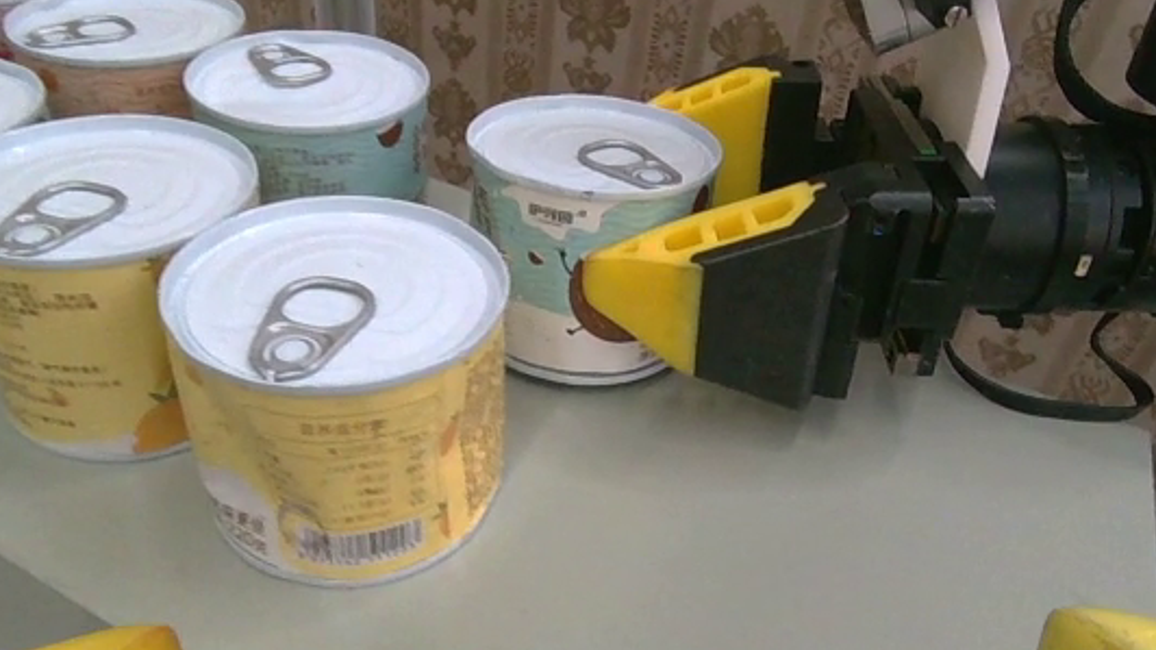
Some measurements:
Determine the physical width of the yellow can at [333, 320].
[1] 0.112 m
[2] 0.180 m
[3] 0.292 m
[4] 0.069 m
4

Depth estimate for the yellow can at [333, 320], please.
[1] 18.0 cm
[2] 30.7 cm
1

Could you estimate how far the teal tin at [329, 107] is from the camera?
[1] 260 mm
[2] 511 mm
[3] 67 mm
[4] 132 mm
1

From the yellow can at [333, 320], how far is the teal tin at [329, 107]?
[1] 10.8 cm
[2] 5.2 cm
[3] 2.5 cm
1

